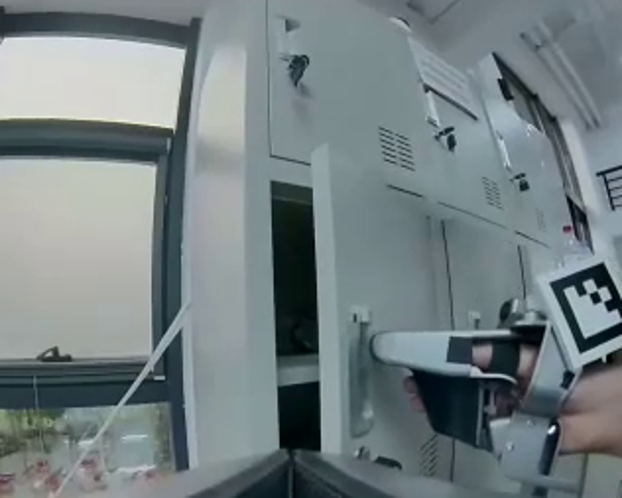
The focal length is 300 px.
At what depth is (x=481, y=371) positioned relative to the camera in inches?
7.21

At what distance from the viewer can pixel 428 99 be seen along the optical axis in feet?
1.84

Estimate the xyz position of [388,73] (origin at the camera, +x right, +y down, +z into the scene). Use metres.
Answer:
(0.143, -0.321, 0.516)

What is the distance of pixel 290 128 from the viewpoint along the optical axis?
0.36 m

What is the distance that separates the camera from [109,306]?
0.88 meters

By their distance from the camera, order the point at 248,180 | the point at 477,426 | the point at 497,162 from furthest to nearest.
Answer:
the point at 497,162 > the point at 248,180 > the point at 477,426

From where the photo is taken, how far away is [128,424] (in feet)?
2.63

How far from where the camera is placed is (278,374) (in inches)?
10.83

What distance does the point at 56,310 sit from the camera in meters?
0.80

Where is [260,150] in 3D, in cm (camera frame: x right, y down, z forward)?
(-5.5, -11.3, 33.4)

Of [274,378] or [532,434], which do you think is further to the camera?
[274,378]

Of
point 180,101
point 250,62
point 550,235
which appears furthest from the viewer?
point 180,101

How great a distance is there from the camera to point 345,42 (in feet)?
1.58

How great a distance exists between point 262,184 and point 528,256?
0.65m

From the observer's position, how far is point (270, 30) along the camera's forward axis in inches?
15.85

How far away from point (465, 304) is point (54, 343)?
119.1cm

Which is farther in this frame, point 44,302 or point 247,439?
point 44,302

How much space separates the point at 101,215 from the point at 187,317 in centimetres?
64.4

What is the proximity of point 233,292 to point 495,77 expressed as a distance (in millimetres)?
3093

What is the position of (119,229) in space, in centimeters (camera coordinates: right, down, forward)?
(-68.4, -9.1, 95.4)

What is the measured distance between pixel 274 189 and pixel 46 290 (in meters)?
0.99

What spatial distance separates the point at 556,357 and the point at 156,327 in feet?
3.27

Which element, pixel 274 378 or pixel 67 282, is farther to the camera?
pixel 67 282
